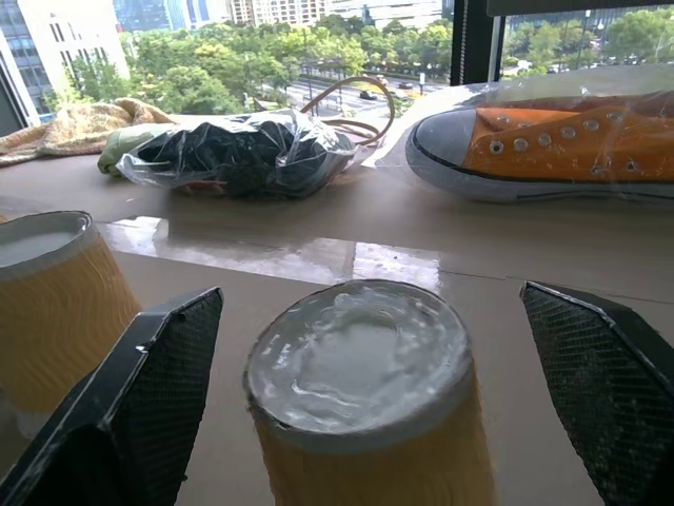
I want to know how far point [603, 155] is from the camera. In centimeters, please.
Close to 26.6 cm.
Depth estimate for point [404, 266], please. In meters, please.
About 0.248 m.
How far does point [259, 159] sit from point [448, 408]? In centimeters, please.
30.1 cm
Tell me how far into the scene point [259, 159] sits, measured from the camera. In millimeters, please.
Looks like 344 mm.
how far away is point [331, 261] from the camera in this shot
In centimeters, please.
Point [331, 261] sits about 25.9 cm away.
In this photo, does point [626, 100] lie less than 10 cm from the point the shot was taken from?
no
